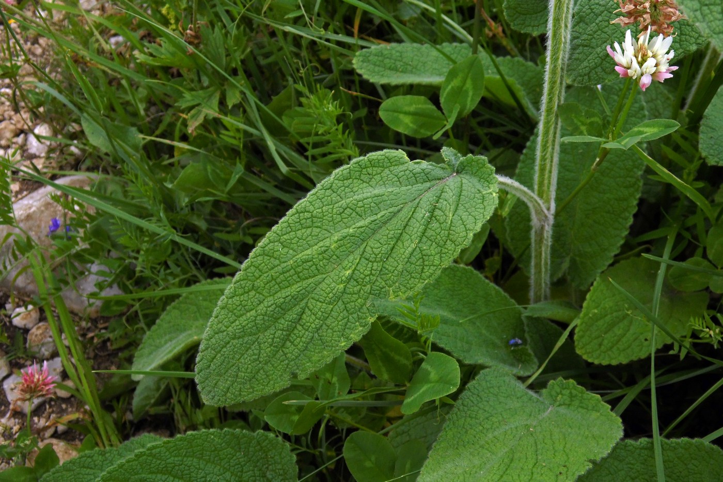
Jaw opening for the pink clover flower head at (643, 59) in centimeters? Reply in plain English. Approximately 2.1 centimeters.
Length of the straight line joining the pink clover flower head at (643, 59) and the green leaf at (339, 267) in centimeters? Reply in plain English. They're about 10.9 centimeters apart.
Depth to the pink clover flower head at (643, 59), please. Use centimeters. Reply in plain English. I'd estimate 29.0 centimeters.
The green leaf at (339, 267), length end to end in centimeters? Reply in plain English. It's about 10.6 centimeters long.
